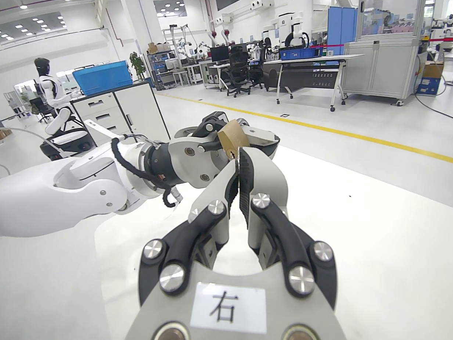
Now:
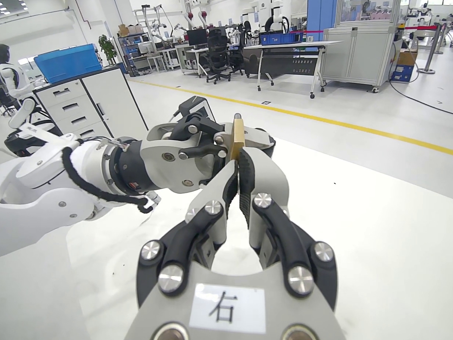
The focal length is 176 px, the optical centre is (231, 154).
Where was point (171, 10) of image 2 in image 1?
[196, 28]
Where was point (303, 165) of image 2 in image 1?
[315, 175]
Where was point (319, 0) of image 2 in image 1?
[340, 15]
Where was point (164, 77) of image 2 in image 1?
[188, 91]
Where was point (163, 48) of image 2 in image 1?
[187, 64]
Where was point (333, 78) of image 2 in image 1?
[355, 91]
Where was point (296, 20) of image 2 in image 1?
[317, 34]
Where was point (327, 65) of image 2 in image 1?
[348, 78]
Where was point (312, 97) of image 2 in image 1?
[332, 110]
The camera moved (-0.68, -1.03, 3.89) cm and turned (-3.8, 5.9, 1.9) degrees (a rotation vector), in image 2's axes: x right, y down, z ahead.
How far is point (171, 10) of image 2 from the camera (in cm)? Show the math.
Same point in image 1: (196, 28)
Lens distortion: too large to triangulate
Depth by eye: about 616.0 cm
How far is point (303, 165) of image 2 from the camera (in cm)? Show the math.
Same point in image 1: (315, 175)
Lens distortion: small
With the camera's turn undone = (315, 175) rotated by (3.8, -5.9, -1.9) degrees = (294, 160)
Shift in x = 294 - 303 = -9 px, too small to triangulate
Depth by eye: about 44.7 cm
